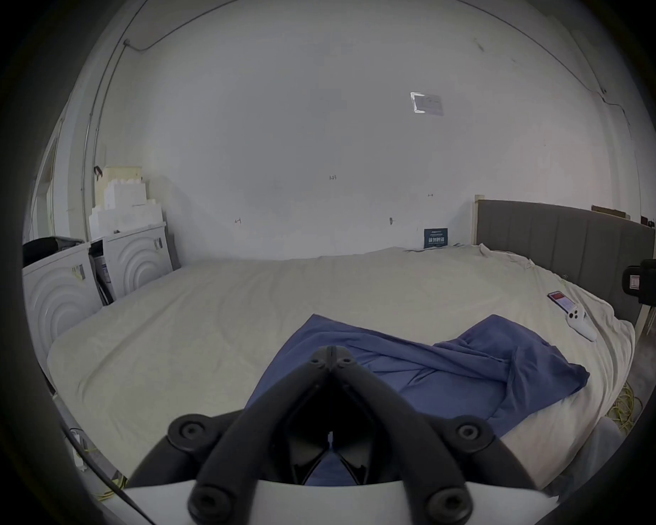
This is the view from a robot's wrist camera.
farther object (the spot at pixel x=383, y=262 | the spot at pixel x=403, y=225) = the spot at pixel x=403, y=225
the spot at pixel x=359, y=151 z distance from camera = 107.5 cm
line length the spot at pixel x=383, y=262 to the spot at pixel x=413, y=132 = 85.8 cm
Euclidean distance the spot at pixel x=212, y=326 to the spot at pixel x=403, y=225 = 112.6 cm
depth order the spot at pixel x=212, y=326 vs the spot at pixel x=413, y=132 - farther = the spot at pixel x=413, y=132
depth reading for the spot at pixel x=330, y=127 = 104.0 cm
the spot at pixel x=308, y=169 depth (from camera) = 112.0 cm
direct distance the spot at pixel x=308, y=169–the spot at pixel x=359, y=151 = 32.2 cm
